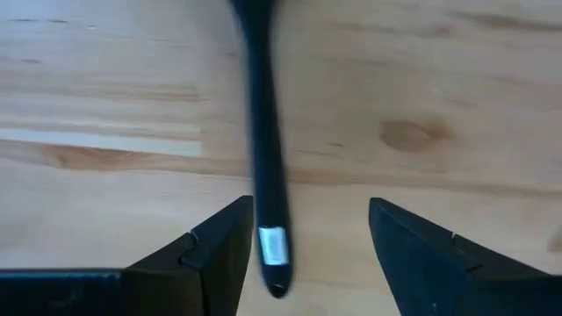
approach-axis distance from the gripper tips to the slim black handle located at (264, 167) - 1.7 inches.
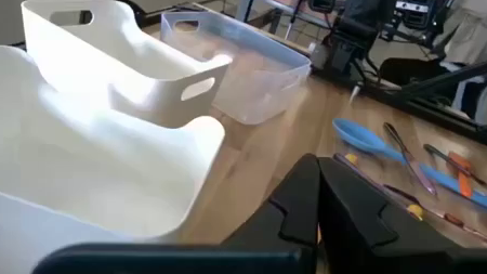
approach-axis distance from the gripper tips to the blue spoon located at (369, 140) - 15.0 inches.
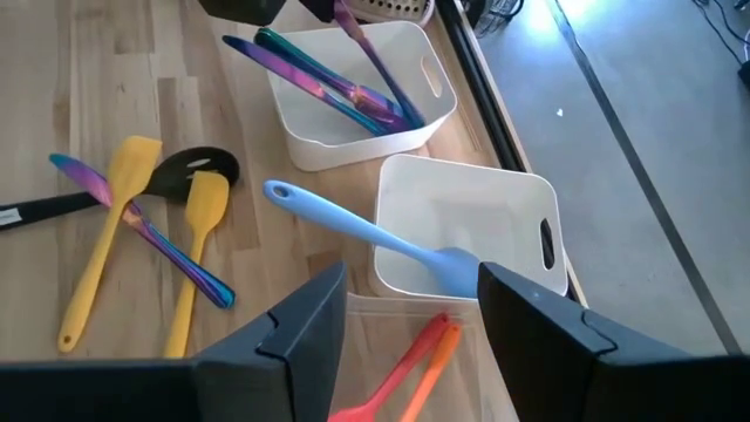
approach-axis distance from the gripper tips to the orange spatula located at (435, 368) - 7.4 inches.
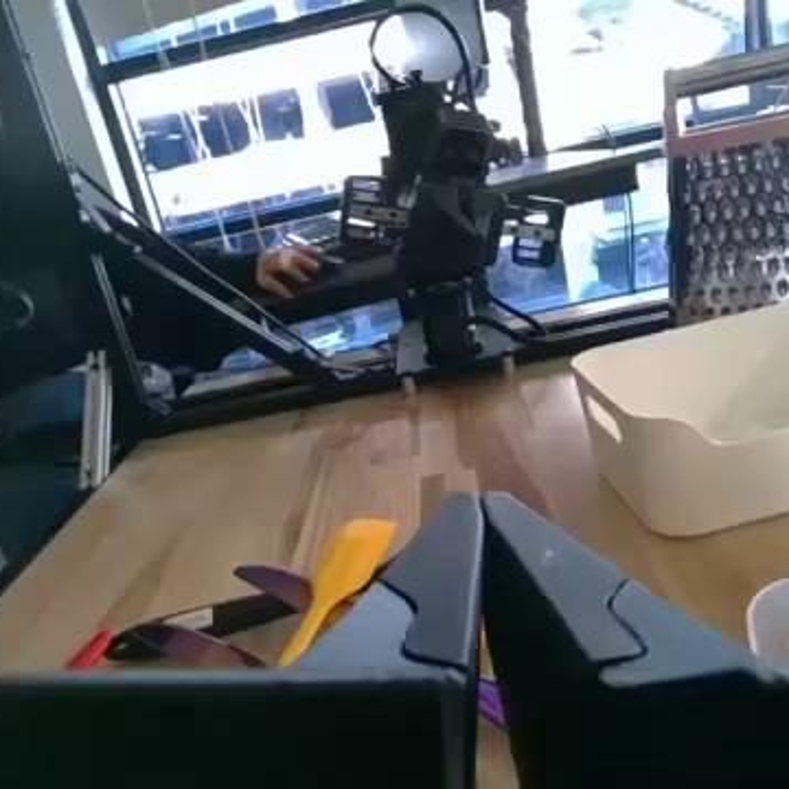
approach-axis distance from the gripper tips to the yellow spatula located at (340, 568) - 9.8 inches.
